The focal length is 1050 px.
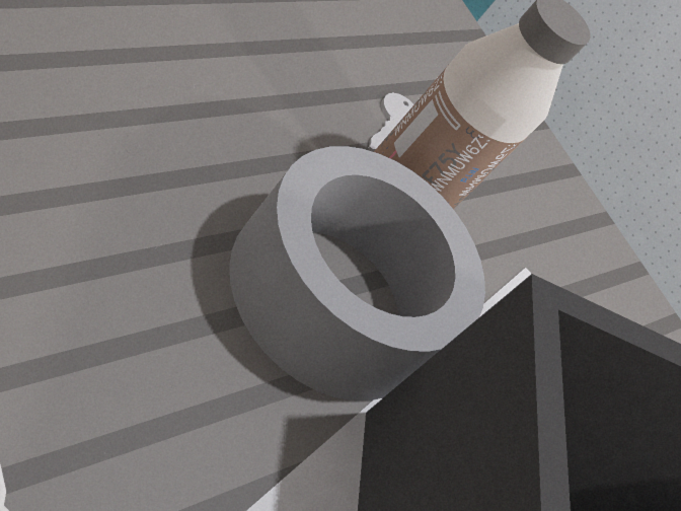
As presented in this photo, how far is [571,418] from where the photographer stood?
0.443 metres

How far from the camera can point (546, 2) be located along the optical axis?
1.556 ft

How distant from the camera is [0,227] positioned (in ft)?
1.411

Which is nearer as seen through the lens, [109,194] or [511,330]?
[511,330]

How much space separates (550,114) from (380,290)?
591 mm

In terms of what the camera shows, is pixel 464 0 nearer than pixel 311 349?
No

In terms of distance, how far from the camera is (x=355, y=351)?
1.452ft

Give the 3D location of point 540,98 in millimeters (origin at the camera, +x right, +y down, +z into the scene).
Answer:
(92, -72, 487)

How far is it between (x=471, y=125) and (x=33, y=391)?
0.233 meters

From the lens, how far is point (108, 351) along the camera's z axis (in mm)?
424

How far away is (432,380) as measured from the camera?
16.94 inches

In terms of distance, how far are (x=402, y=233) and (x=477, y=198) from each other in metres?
0.109

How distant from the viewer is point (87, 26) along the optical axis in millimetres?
522

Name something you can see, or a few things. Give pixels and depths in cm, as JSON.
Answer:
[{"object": "key", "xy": [393, 114], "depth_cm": 60.6}, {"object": "bottle", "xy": [486, 100], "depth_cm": 48.4}]

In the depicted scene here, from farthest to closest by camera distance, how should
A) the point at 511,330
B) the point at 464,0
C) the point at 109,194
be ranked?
the point at 464,0 → the point at 109,194 → the point at 511,330

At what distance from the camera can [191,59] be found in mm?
548

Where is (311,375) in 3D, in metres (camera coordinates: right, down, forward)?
(-0.013, 0.053, 0.460)

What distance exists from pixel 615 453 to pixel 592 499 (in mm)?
42
